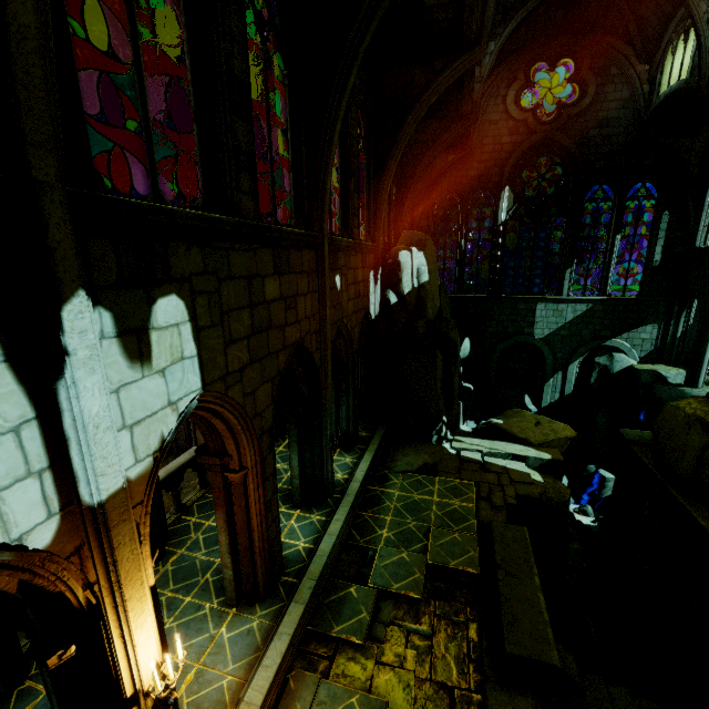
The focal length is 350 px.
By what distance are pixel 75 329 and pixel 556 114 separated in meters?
26.4

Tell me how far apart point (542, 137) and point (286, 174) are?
2057cm

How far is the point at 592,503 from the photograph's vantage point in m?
23.7

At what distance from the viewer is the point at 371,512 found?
9.84 m

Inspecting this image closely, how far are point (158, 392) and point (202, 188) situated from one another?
2.84 m

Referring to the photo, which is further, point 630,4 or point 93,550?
point 630,4

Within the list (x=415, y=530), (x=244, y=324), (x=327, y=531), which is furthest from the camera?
(x=415, y=530)

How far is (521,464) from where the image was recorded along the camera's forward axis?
12312 millimetres

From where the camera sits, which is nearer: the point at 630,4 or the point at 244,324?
the point at 244,324

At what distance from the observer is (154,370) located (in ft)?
13.0

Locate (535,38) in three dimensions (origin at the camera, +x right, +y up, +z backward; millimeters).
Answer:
(10115, 17663, -19797)

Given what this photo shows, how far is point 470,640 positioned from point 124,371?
755 cm

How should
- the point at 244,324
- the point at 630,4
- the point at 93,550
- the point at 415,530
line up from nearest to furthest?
1. the point at 93,550
2. the point at 244,324
3. the point at 415,530
4. the point at 630,4

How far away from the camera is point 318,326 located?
859 centimetres

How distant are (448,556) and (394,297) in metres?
9.15

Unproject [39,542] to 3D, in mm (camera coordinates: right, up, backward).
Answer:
(-2620, -1561, -2947)

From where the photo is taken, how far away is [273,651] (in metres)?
5.94

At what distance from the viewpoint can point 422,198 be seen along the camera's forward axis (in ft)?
77.0

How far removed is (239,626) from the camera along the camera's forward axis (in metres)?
6.50

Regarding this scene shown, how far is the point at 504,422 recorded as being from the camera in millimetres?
14523

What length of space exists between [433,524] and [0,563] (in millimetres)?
8712

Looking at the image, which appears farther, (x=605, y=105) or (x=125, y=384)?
(x=605, y=105)

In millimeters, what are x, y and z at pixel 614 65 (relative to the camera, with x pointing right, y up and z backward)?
(14152, 15722, -19312)
